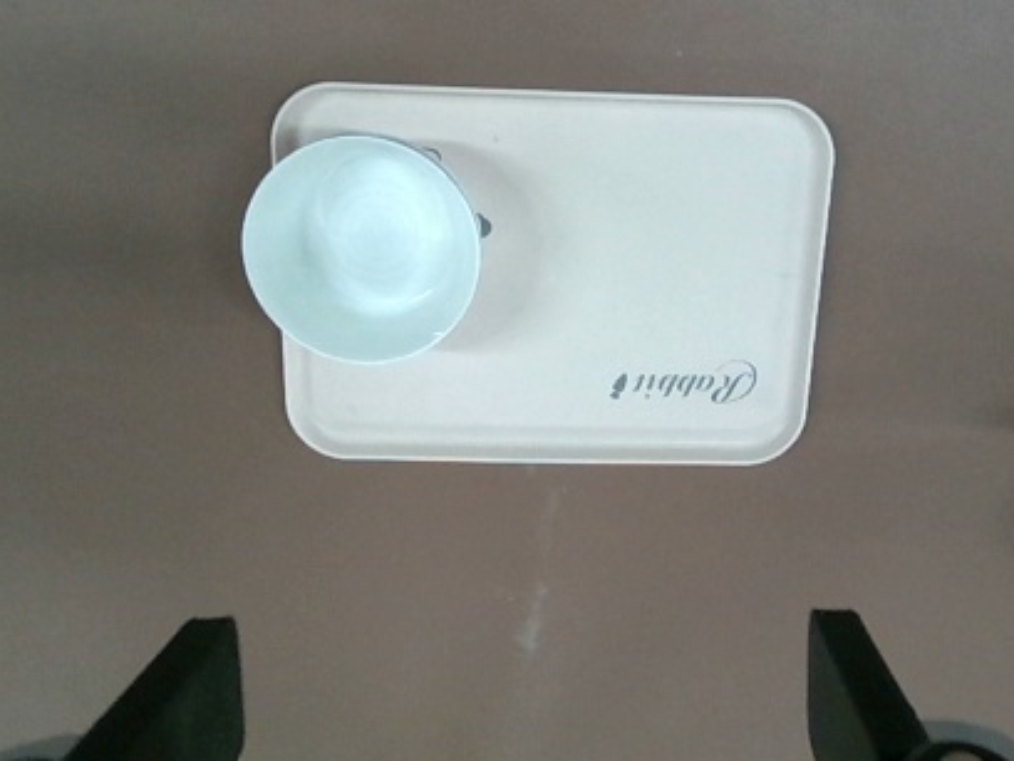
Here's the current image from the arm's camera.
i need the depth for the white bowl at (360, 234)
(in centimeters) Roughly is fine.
52 cm.
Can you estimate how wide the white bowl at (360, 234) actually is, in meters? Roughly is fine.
0.12 m.
